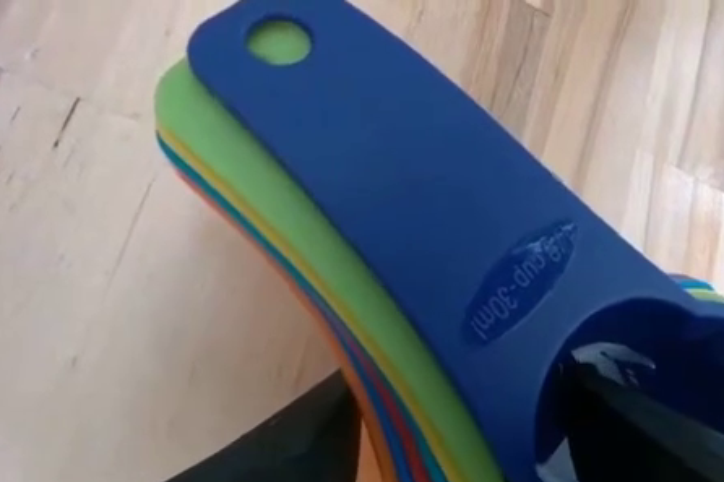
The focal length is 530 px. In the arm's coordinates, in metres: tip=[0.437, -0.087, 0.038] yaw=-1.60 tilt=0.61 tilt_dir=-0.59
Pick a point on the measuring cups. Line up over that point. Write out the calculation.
Measuring cups: at (439, 292)
Where the gripper would land: (466, 383)
Gap right in the image ≈ -0.019 m
Gap up in the image ≈ 0.013 m
Image right, in the arm's axes = (cos(yaw), sin(yaw)) = (cos(-1.60), sin(-1.60)) = (-0.029, -1.000)
Image up, in the arm's axes = (-sin(yaw), cos(yaw)) = (1.000, -0.029)
Move = gap right × image right + gap up × image up = -0.019 × (-0.029, -1.000) + 0.013 × (1.000, -0.029) = (0.014, 0.019) m
New position = tip + move = (0.437, -0.087) + (0.014, 0.019) = (0.451, -0.068) m
Distance to move = √(0.014² + 0.019²) = 0.024 m
Lined up before moving (within 0.02 m)? 0.024 ≥ 0.02, so no
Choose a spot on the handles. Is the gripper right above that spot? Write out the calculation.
Handles: at (327, 112)
Where the gripper would land: (466, 383)
Gap right in the image ≈ -0.035 m
Gap up in the image ≈ 0.040 m
Image right, in the arm's axes = (cos(yaw), sin(yaw)) = (cos(-1.60), sin(-1.60)) = (-0.029, -1.000)
Image up, in the arm's axes = (-sin(yaw), cos(yaw)) = (1.000, -0.029)
Move = gap right × image right + gap up × image up = -0.035 × (-0.029, -1.000) + 0.040 × (1.000, -0.029) = (0.041, 0.034) m
New position = tip + move = (0.437, -0.087) + (0.041, 0.034) = (0.478, -0.053) m
Distance to move = √(0.041² + 0.034²) = 0.053 m
Lined up (within 0.02 m)? 0.053 ≥ 0.02, so no
